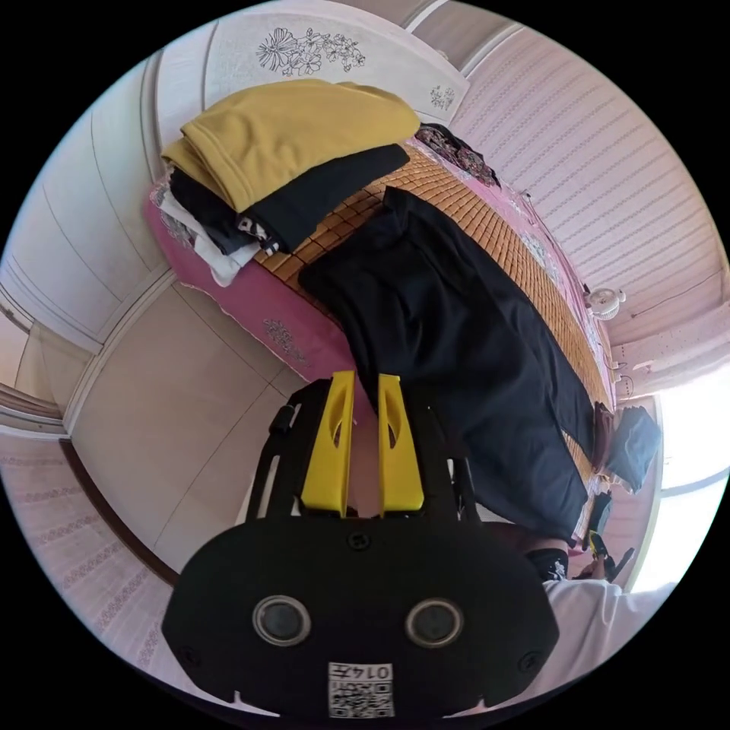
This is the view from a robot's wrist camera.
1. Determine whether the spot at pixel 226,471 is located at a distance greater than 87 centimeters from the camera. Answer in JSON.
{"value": false}
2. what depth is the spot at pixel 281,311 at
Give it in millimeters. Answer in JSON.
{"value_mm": 254}
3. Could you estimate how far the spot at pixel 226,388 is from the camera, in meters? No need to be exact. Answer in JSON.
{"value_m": 0.54}
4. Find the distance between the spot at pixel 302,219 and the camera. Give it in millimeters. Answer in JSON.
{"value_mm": 176}
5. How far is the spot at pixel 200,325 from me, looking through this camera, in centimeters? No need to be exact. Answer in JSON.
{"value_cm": 54}
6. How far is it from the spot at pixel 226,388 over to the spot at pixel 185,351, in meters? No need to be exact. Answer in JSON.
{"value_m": 0.19}
